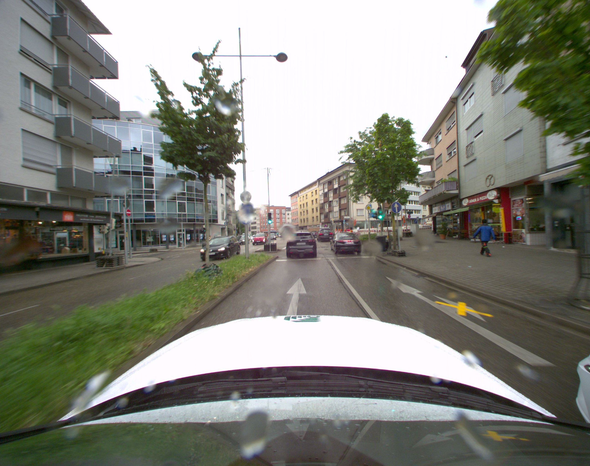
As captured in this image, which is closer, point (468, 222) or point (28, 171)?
point (28, 171)

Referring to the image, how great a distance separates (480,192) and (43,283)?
25755 mm

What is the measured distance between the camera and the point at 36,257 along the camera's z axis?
38.2 ft

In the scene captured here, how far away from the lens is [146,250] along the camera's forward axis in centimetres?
2905

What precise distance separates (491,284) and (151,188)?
112 ft

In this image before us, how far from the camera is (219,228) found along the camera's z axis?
1578 inches

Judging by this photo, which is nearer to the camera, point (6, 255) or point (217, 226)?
point (6, 255)

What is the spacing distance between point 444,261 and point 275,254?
31.9 feet

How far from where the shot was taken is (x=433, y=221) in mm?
28384

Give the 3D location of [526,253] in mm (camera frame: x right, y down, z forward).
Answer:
(10117, 945, 9818)

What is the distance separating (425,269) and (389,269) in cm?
125

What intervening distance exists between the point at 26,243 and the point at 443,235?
28.8 meters

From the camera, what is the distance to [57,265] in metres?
12.7

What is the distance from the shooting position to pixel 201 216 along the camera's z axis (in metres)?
33.2

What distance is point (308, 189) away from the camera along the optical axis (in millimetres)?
76835

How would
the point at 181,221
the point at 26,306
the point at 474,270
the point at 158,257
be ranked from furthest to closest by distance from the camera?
the point at 181,221
the point at 158,257
the point at 474,270
the point at 26,306

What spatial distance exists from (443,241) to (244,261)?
1658 cm

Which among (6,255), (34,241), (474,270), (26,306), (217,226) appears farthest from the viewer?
(217,226)

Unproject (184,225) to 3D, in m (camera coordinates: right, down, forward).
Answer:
(-16.75, -0.92, 32.11)

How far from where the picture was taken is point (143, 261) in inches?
607

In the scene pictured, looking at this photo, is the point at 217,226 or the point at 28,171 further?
the point at 217,226

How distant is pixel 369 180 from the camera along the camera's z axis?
13.0 meters

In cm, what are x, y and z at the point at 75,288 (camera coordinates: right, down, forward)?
(-771, 193, 759)
